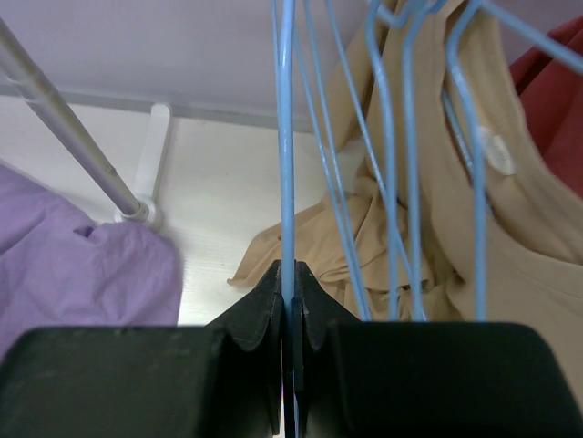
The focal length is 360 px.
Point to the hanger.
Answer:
(287, 137)

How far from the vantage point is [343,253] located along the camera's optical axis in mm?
439

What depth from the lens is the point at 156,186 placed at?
509 mm

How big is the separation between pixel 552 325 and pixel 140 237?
16.22 inches

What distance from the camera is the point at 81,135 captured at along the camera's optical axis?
309 millimetres

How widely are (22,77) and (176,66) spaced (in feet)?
0.99

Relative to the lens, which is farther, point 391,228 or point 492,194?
point 391,228

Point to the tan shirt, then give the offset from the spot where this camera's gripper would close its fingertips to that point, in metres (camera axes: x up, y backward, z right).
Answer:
(510, 265), offset (-0.010, -0.080, 0.143)

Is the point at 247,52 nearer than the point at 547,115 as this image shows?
No

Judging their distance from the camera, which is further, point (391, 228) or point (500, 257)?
point (391, 228)

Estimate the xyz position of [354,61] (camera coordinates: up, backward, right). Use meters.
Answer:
(0.171, -0.392, 0.073)

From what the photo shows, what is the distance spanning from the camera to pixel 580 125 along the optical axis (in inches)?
11.51

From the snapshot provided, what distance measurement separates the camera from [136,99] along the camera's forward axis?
0.59m

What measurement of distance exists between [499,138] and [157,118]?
0.47m

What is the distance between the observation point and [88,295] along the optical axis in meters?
0.41

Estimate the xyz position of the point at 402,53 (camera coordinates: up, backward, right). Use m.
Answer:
(0.145, -0.315, 0.101)

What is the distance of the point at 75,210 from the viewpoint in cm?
46.4

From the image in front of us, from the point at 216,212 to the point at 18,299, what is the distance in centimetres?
26.1

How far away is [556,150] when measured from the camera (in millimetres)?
328
